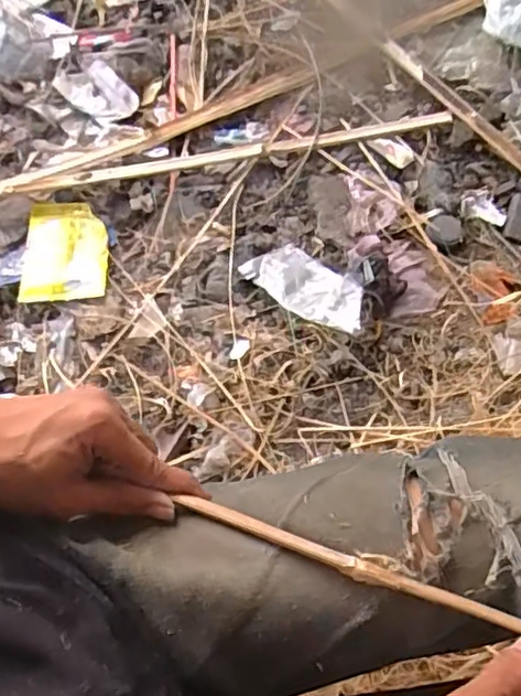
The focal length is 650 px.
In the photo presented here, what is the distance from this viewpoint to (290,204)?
2.840 ft

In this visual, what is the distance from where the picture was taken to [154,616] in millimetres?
370

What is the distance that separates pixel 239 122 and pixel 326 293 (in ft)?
0.98

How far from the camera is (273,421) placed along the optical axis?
75.6 centimetres

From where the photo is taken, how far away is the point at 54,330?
0.81 m

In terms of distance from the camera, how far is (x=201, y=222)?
33.99 inches

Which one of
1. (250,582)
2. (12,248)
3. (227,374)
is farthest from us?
(12,248)

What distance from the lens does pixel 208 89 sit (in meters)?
0.95

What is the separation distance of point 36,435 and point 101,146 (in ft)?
2.04

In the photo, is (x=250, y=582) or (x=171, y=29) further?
(x=171, y=29)

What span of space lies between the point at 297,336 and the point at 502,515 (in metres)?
0.42

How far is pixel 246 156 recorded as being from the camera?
891mm

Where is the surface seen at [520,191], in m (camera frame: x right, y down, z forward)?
(0.326, -0.194, 0.823)

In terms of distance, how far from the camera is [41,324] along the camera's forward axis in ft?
2.67

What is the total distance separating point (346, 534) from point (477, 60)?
77.9cm

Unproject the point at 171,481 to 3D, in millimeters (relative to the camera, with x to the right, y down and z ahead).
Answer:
(-55, 83, 404)

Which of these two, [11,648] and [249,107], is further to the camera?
[249,107]

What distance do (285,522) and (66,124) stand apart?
28.27 inches

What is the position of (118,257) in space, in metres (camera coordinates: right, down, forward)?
(-0.179, -0.112, 0.864)

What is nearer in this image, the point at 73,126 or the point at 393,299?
the point at 393,299

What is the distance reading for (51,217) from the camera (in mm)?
884

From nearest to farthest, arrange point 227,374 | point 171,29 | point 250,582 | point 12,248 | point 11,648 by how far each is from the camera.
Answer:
point 11,648 → point 250,582 → point 227,374 → point 12,248 → point 171,29

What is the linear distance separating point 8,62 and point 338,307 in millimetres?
589
